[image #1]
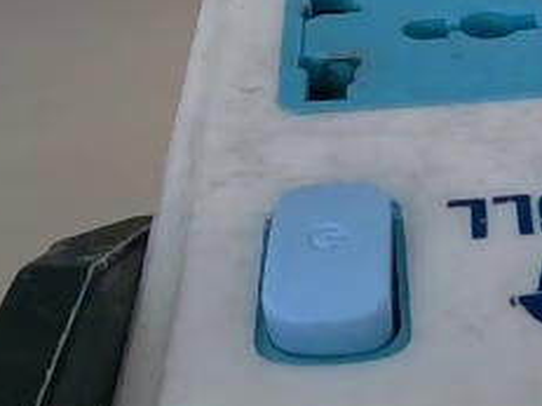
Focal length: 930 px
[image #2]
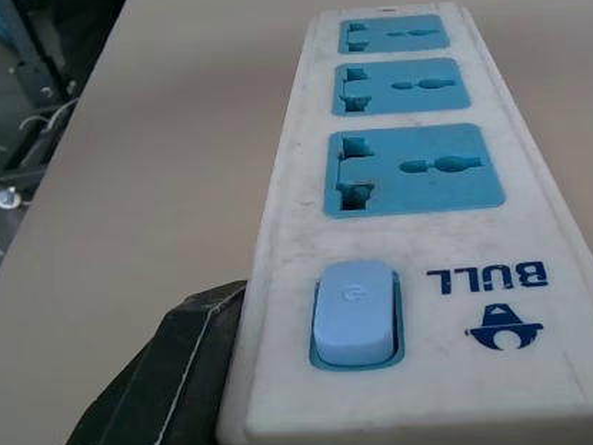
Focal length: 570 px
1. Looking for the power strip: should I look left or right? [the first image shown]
Right.
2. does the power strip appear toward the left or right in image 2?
Right.
